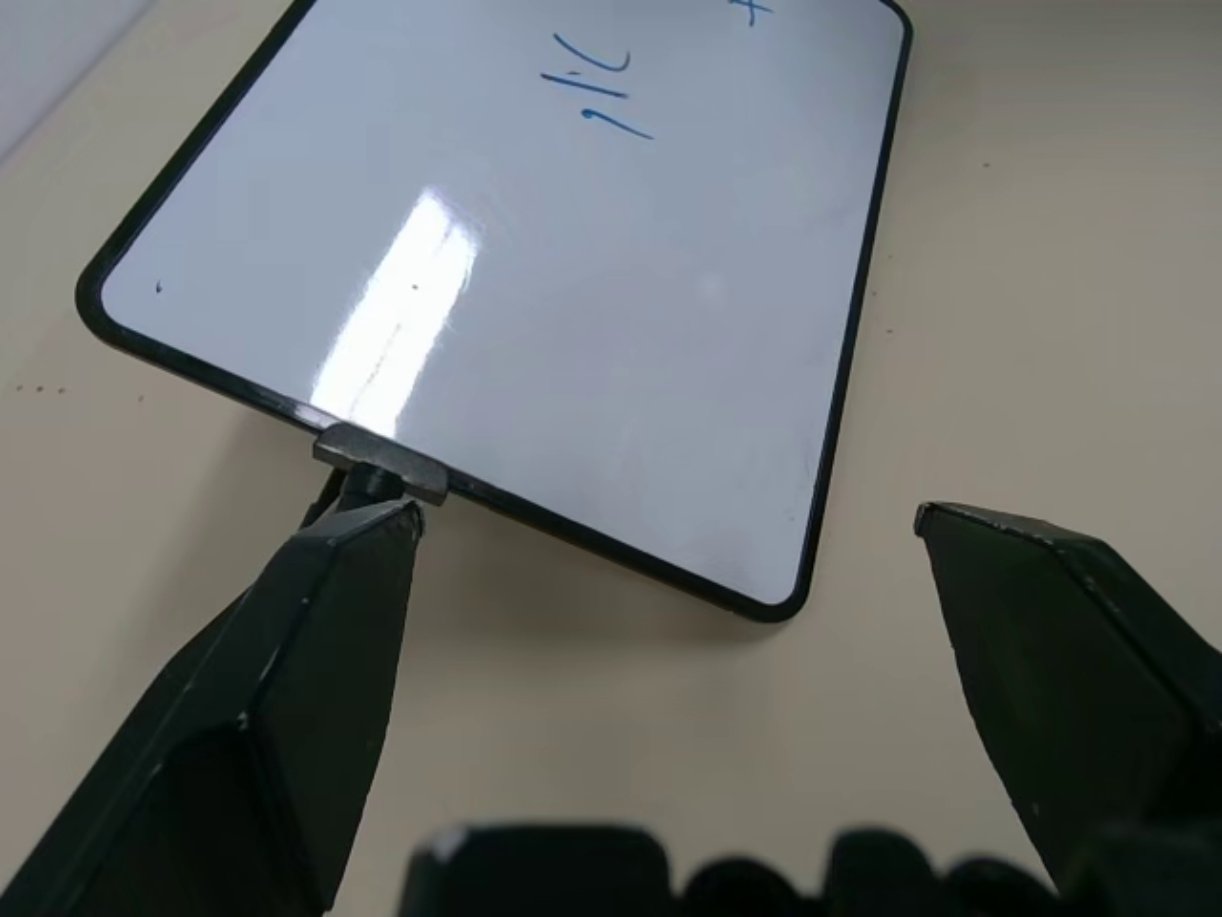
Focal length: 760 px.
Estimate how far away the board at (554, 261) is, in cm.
18.7
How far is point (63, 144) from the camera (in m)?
0.244
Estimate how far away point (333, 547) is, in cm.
7.5
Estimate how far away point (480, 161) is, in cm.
18.0
